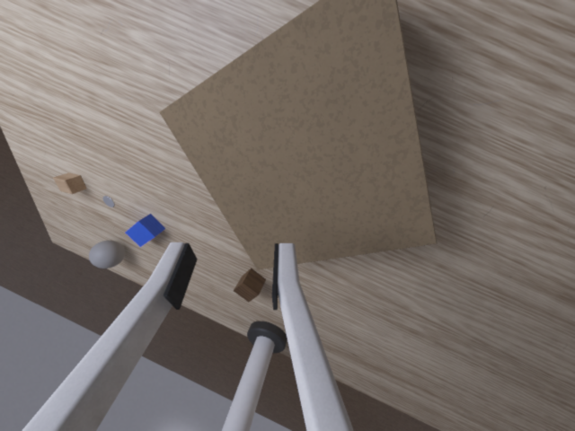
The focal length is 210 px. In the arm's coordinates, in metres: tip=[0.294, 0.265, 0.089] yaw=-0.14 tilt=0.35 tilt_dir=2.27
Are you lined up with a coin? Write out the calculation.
Coin: at (109, 201)
Where the gripper would land: (278, 190)
Offset right in the picture ≈ -0.349 m
Offset up in the picture ≈ -0.101 m
Picture right, in the arm's axes = (cos(yaw), sin(yaw)) = (cos(-0.14), sin(-0.14)) = (0.990, -0.140)
Picture up, in the arm's axes = (-sin(yaw), cos(yaw)) = (0.140, 0.990)
Move = offset right × picture right + offset up × picture up = -0.349 × (0.990, -0.140) + (-0.101) × (0.140, 0.990) = (-0.360, -0.051) m
Goal = tip + move = (0.294, 0.265) + (-0.360, -0.051) = (-0.066, 0.214) m
Distance to move = √((-0.360)² + (-0.051)²) = 0.364 m
Lined up (within 0.02 m)? 0.364 ≥ 0.02, so no
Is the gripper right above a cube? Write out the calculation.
Cube: at (250, 285)
Where the gripper would land: (278, 190)
Offset right in the picture ≈ -0.067 m
Offset up in the picture ≈ -0.204 m
Picture right, in the arm's axes = (cos(yaw), sin(yaw)) = (cos(-0.14), sin(-0.14)) = (0.990, -0.140)
Picture up, in the arm's axes = (-sin(yaw), cos(yaw)) = (0.140, 0.990)
Move = offset right × picture right + offset up × picture up = -0.067 × (0.990, -0.140) + (-0.204) × (0.140, 0.990) = (-0.095, -0.193) m
Goal = tip + move = (0.294, 0.265) + (-0.095, -0.193) = (0.199, 0.072) m
Distance to move = √((-0.095)² + (-0.193)²) = 0.215 m
Lined up (within 0.02 m)? 0.215 ≥ 0.02, so no
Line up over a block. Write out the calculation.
Block: at (145, 230)
Where the gripper would land: (278, 190)
Offset right in the picture ≈ -0.257 m
Offset up in the picture ≈ -0.131 m
Picture right, in the arm's axes = (cos(yaw), sin(yaw)) = (cos(-0.14), sin(-0.14)) = (0.990, -0.140)
Picture up, in the arm's axes = (-sin(yaw), cos(yaw)) = (0.140, 0.990)
Move = offset right × picture right + offset up × picture up = -0.257 × (0.990, -0.140) + (-0.131) × (0.140, 0.990) = (-0.273, -0.094) m
Goal = tip + move = (0.294, 0.265) + (-0.273, -0.094) = (0.021, 0.171) m
Distance to move = √((-0.273)² + (-0.094)²) = 0.289 m
Lined up to begin with (within 0.02 m)? 0.289 ≥ 0.02, so no
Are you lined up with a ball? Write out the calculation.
Ball: at (107, 254)
Where the gripper would land: (278, 190)
Offset right in the picture ≈ -0.362 m
Offset up in the picture ≈ -0.200 m
Picture right, in the arm's axes = (cos(yaw), sin(yaw)) = (cos(-0.14), sin(-0.14)) = (0.990, -0.140)
Picture up, in the arm's axes = (-sin(yaw), cos(yaw)) = (0.140, 0.990)
Move = offset right × picture right + offset up × picture up = -0.362 × (0.990, -0.140) + (-0.200) × (0.140, 0.990) = (-0.386, -0.147) m
Goal = tip + move = (0.294, 0.265) + (-0.386, -0.147) = (-0.092, 0.118) m
Distance to move = √((-0.386)² + (-0.147)²) = 0.413 m
Lined up (within 0.02 m)? 0.413 ≥ 0.02, so no
